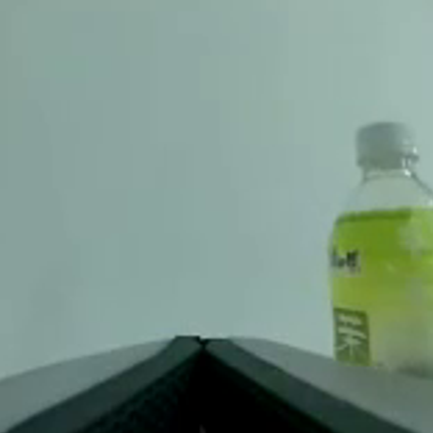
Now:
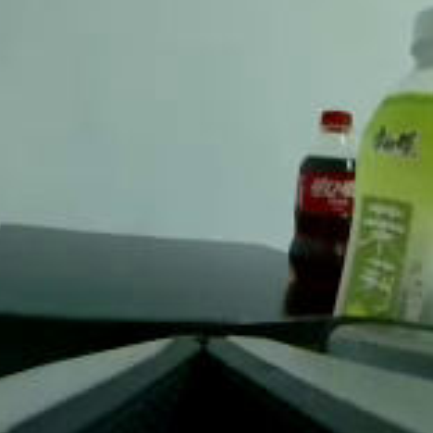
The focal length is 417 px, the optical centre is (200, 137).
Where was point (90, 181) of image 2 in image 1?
[72, 344]
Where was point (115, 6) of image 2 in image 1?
[87, 76]
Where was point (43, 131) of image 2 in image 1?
out of view
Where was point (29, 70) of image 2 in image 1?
out of view
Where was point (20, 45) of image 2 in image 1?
out of view
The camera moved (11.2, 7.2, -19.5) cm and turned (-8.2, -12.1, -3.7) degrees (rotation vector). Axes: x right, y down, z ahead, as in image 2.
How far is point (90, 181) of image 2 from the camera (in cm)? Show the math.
Match in image 1: (72, 344)
Lens distortion: too large to triangulate
Depth: about 61.1 cm
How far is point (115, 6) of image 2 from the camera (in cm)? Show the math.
Match in image 1: (87, 76)
Lens distortion: small
Corrected for the turn = (87, 76) rotated by (8.2, 12.1, 3.7) degrees = (182, 12)
Parallax in x = 182 - 115 = 67 px
Pixels from centre = 182 - 200 = -18 px
Depth = (focal length * move right - pixels from centre * move ahead) / parallax = (417 * 11.2 - (-18) * (-19.5)) / 67 = (4670.4 - 351) / 67 = 4319.4 / 67 = 64.5 cm
